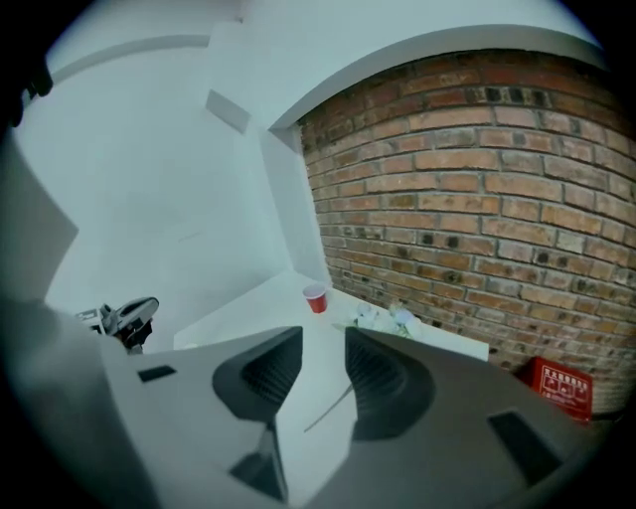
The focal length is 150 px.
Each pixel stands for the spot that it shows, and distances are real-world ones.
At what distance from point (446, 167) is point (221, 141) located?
87.5 centimetres

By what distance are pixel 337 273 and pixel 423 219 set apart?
51.8 centimetres

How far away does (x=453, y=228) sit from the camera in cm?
35.5

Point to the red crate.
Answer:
(558, 387)

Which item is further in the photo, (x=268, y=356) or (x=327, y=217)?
(x=327, y=217)

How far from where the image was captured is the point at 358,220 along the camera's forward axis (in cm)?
58.4

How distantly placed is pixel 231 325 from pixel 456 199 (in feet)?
2.64

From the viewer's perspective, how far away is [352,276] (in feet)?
2.43

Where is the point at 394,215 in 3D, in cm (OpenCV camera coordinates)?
(23.2, -12.9, 47.5)

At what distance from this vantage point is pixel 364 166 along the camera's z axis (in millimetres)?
473

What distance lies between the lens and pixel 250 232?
68.8cm

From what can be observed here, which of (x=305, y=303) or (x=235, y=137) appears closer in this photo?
(x=305, y=303)

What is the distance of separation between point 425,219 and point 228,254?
2.631 feet

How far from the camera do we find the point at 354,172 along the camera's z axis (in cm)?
50.9

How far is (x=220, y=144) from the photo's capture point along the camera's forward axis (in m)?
0.51

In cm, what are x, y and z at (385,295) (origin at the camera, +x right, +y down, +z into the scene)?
(26.9, 19.3, 63.9)

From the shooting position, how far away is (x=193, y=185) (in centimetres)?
47.4

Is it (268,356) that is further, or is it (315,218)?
(315,218)
